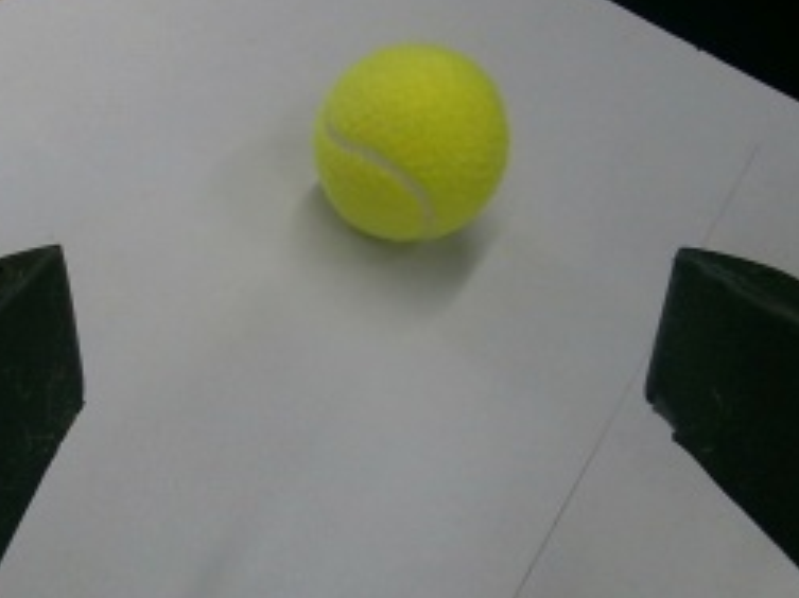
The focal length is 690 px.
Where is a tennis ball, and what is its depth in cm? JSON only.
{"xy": [412, 125], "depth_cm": 21.2}
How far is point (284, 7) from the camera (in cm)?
33.2
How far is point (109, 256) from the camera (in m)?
0.23
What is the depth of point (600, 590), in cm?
19.9
